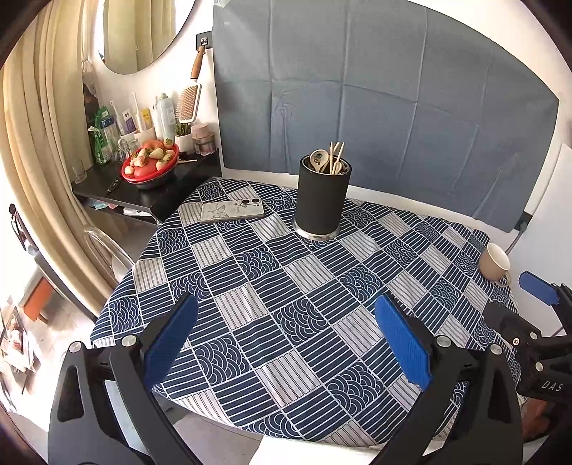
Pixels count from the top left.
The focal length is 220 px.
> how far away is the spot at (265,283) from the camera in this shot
Roughly 39.9 centimetres.
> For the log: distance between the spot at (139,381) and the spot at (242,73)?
Best guess: 67.8 centimetres.
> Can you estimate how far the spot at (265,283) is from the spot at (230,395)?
Roughly 21.2 centimetres.
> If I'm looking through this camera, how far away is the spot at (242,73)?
Close to 49.7 centimetres.
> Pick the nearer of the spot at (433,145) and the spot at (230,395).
It looks like the spot at (230,395) is nearer.
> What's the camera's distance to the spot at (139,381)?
Maybe 4.6 centimetres.
